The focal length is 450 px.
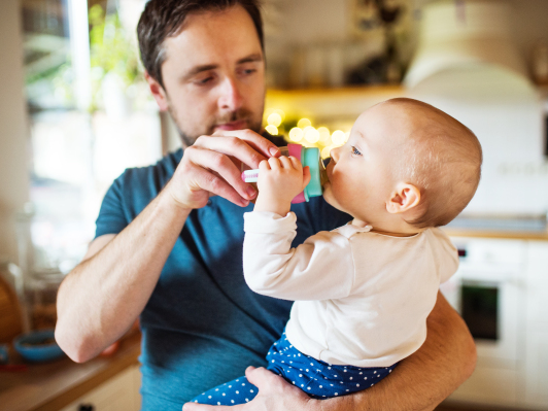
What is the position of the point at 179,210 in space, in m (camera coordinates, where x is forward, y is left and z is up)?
(0.93, 0.19, -0.01)

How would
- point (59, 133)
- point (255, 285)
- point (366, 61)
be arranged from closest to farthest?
point (255, 285)
point (59, 133)
point (366, 61)

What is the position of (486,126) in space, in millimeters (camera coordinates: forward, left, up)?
(3569, -1687, 629)

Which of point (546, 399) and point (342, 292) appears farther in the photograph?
point (546, 399)

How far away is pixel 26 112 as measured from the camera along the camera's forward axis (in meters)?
2.05

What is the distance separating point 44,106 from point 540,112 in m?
3.42

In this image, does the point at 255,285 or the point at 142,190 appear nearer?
the point at 255,285

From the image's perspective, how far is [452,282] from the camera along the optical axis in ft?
10.1

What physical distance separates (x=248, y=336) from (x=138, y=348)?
84 cm

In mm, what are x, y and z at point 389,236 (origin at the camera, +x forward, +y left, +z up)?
(841, -216, -58)

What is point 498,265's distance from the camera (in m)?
2.95

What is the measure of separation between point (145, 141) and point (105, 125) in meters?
0.34

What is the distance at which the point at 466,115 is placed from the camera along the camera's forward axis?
3625 millimetres

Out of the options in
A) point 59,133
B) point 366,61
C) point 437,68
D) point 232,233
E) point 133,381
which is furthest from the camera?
point 366,61

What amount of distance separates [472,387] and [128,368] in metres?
2.37

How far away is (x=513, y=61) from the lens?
3135 mm

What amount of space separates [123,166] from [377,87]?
203 centimetres

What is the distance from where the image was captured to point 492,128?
355cm

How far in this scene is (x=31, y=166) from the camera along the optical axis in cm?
226

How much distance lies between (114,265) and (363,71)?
3.23 metres

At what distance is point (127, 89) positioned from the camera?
2.62 meters

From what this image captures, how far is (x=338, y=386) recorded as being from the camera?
863mm

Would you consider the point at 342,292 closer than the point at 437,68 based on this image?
Yes
